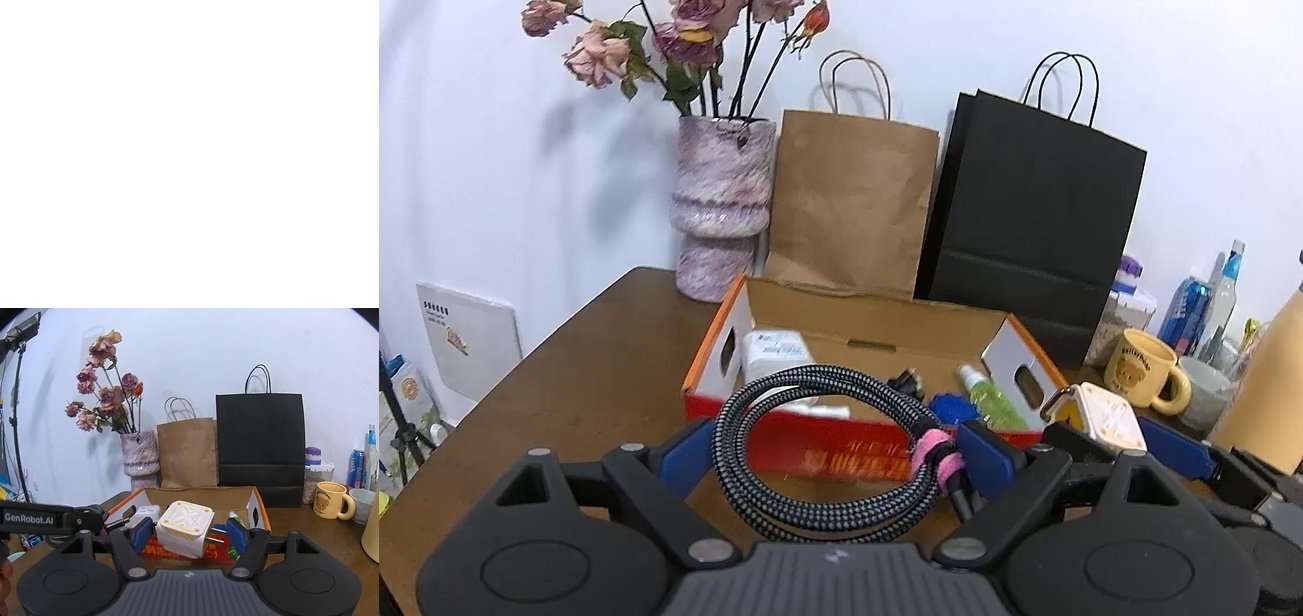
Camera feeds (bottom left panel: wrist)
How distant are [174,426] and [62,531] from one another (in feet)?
1.719

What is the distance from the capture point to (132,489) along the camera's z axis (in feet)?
2.068

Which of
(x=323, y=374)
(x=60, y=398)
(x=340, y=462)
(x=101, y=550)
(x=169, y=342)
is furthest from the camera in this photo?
(x=60, y=398)

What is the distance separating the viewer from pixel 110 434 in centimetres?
72.1

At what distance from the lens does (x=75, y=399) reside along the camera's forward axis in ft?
2.410

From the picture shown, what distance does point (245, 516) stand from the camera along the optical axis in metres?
0.445

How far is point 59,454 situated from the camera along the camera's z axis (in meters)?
0.886

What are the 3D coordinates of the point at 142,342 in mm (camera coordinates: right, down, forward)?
(-200, -567, 552)

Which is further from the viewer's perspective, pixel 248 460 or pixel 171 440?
pixel 171 440

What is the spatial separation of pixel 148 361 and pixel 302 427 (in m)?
0.600

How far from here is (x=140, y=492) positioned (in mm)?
505

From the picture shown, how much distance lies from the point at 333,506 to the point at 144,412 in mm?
712

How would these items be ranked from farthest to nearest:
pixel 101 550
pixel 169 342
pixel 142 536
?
pixel 169 342
pixel 142 536
pixel 101 550

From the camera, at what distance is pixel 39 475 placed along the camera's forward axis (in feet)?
3.468

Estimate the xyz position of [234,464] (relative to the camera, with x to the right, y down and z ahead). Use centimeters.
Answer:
(12.4, -4.1, 48.6)

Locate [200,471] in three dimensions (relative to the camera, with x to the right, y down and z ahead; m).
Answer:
(0.031, -0.023, 0.564)

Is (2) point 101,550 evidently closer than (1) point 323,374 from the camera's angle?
Yes

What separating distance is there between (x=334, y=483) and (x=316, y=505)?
9.7 cm

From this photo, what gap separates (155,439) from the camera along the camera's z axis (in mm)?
636

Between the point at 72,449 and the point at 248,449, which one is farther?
the point at 72,449

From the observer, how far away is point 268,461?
1.485ft

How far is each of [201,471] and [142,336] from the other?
623 millimetres

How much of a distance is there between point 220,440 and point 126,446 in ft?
1.028
